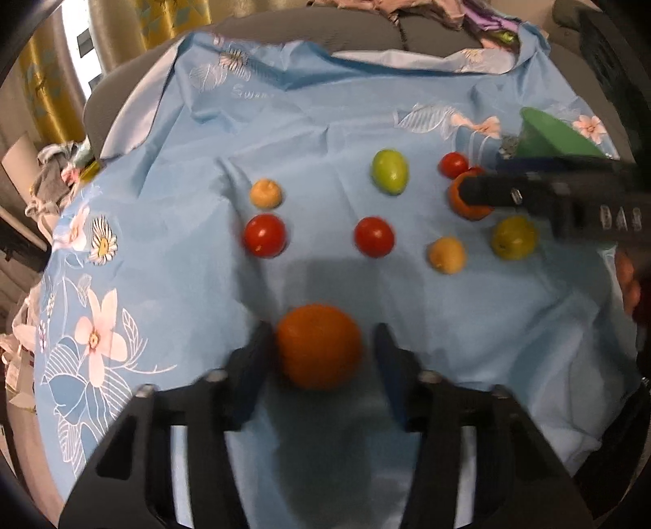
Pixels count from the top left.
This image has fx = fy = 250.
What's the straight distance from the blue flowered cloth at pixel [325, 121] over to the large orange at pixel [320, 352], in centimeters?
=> 23.1 cm
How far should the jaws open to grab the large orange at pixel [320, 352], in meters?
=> 0.038 m
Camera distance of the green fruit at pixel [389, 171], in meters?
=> 0.193 m
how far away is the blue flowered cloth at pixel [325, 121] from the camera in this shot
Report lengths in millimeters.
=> 233 mm
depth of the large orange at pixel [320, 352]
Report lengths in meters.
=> 0.099 m
